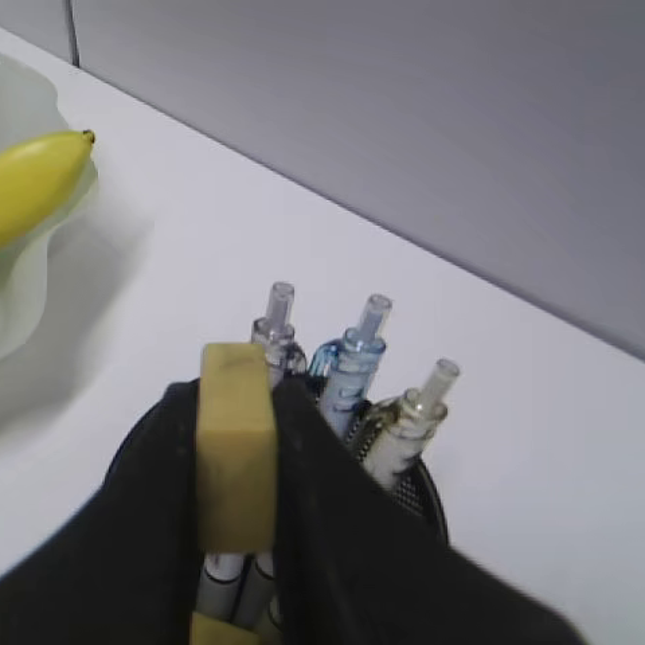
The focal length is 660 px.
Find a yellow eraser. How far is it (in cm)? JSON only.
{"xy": [237, 445], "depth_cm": 9.6}
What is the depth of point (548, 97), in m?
0.244
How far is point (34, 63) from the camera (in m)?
0.380
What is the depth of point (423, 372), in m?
0.283
